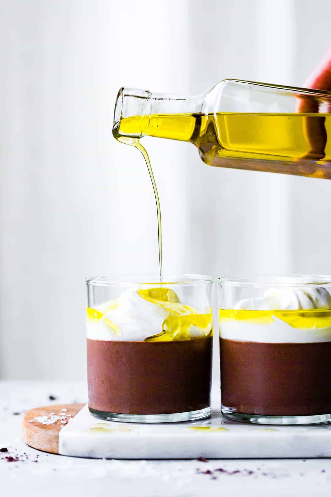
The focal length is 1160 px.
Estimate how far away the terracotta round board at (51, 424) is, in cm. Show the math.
Edge pixels: (25, 443), (85, 404)
True span ≈ 4.4 cm
Apparent span = √((85 - 25)² + (443 - 404)²) = 72 px
Distance from the camera = focal length · true span / apparent span = 1160 · 4.4 / 72 = 70.9 cm
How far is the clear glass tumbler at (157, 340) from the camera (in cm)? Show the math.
Edge pixels: (149, 277), (149, 423)
True span ≈ 8.9 cm
Apparent span = 423 - 277 = 146 px
Distance from the camera = focal length · true span / apparent span = 1160 · 8.9 / 146 = 70.7 cm
